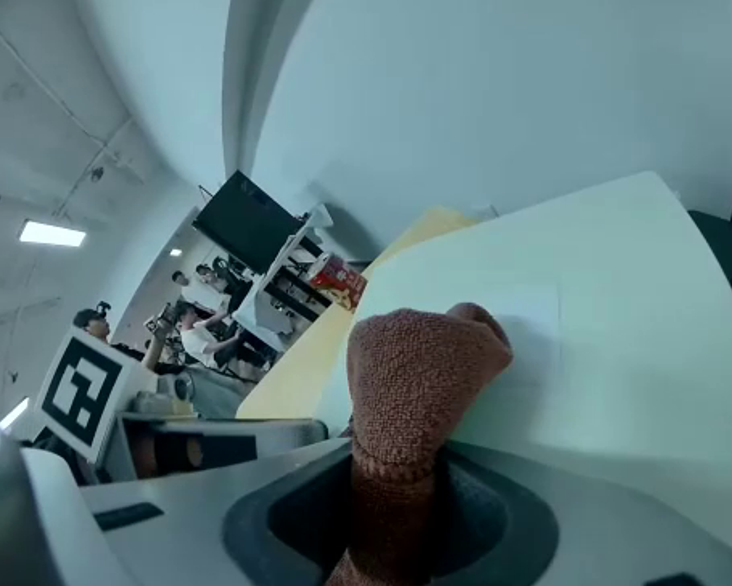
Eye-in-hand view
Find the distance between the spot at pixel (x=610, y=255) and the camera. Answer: 8.1 centimetres
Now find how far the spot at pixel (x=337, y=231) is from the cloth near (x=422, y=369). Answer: 199.3 centimetres
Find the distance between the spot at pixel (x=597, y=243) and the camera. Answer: 8.9 centimetres
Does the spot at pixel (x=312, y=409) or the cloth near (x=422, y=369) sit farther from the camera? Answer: the spot at pixel (x=312, y=409)
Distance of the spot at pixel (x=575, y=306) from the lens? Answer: 8.4 centimetres
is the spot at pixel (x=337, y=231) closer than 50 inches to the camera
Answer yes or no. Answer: no
